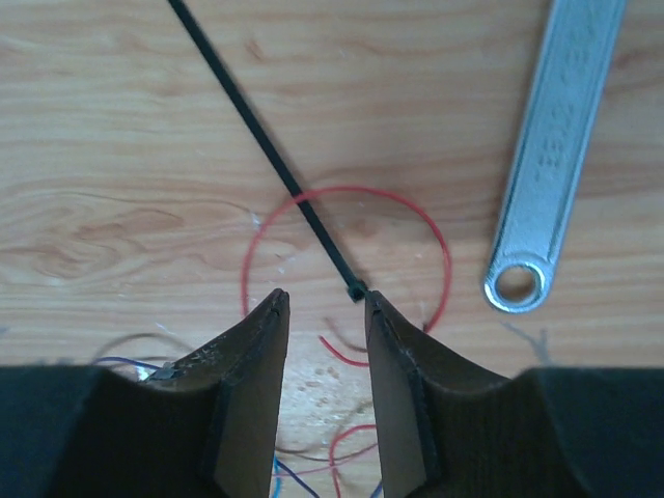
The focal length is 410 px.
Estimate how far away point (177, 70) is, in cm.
16.2
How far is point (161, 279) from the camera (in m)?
0.188
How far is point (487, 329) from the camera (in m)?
0.176
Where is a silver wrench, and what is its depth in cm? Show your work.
Pixel: (550, 156)
Edge pixels: (515, 143), (583, 160)
Size in pixels = sqrt((583 - 515)^2 + (160 - 143)^2) = 70 px
Actual size: about 2.5 cm
Depth = focal length * actual size / size in pixels = 410 * 2.5 / 70 = 14.6 cm
